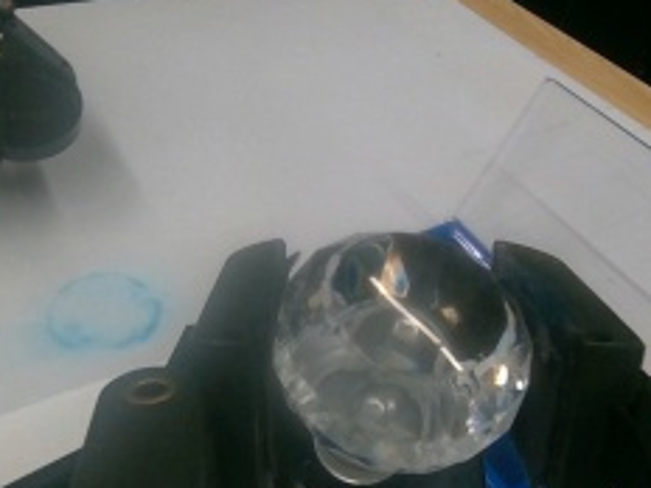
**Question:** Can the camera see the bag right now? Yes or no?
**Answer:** No.

